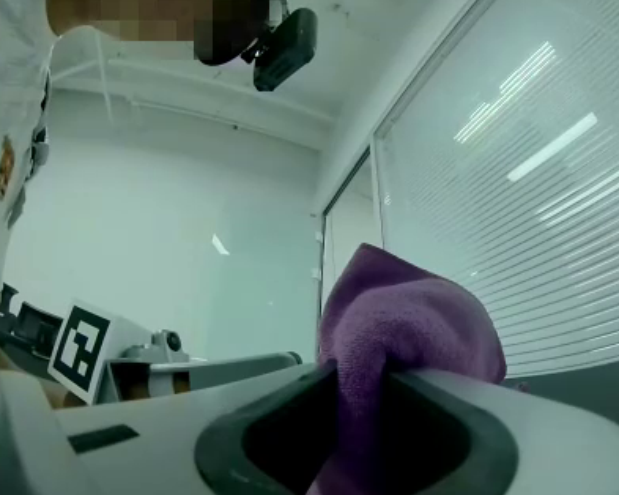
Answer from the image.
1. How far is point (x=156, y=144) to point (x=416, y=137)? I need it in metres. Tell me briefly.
About 2.54 m, straight-line.
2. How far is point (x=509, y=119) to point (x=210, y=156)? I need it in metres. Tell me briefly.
About 2.55 m, straight-line.
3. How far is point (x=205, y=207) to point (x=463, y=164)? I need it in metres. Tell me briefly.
About 2.07 m, straight-line.
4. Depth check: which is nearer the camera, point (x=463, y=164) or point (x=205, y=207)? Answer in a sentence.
Point (x=463, y=164) is closer to the camera.
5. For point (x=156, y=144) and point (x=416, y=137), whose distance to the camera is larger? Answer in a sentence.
Point (x=156, y=144) is further.
